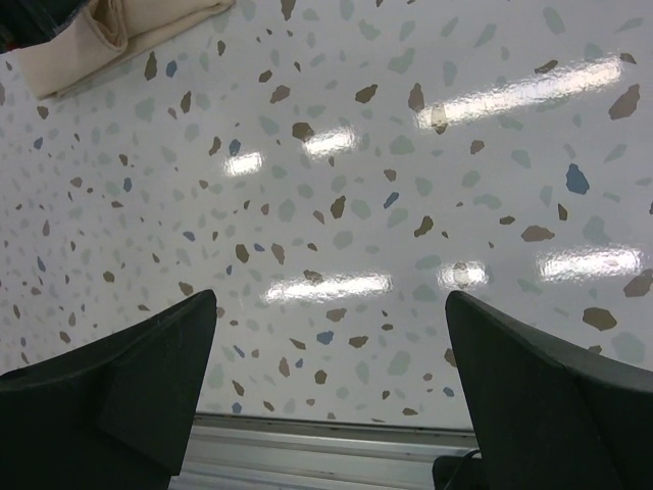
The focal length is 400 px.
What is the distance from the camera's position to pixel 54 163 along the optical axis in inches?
18.31

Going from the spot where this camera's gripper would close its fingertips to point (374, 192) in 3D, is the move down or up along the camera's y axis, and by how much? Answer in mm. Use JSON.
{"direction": "up", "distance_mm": 66}

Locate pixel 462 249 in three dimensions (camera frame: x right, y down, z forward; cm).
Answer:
(9.9, -0.1, 30.9)

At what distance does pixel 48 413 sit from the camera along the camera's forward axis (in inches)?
2.45

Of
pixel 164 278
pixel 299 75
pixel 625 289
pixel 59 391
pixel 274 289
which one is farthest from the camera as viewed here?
pixel 164 278

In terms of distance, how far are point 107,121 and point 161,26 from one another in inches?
4.80

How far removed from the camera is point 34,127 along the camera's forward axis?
46.5 cm

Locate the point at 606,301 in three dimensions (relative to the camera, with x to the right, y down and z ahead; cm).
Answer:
(19.1, 3.5, 27.8)

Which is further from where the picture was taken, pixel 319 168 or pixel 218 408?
pixel 218 408

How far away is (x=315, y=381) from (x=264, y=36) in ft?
1.024

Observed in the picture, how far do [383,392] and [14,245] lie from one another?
0.515 metres

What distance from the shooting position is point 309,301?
14.59 inches

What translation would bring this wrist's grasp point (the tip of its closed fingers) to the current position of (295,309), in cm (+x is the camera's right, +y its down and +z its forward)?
(-3.6, 3.7, 22.9)

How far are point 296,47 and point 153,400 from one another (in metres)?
0.305

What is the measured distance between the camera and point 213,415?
0.448m

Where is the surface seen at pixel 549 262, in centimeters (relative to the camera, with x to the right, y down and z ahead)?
(15.5, 0.8, 28.8)

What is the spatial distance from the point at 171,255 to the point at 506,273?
0.326 meters

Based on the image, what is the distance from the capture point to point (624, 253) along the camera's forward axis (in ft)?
0.881

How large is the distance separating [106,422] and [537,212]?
286 millimetres

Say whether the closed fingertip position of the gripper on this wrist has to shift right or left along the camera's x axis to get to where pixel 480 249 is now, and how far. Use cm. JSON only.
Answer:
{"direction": "right", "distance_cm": 11.2}

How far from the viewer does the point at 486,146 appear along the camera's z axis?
0.945 feet

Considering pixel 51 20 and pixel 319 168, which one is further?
pixel 319 168

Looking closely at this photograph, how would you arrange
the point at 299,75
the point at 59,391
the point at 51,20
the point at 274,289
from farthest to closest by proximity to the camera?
the point at 274,289
the point at 299,75
the point at 51,20
the point at 59,391

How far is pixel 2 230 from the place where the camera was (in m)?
0.530

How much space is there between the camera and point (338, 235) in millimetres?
346

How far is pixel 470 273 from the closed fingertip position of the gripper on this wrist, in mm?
193

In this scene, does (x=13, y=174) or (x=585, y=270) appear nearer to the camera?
(x=585, y=270)
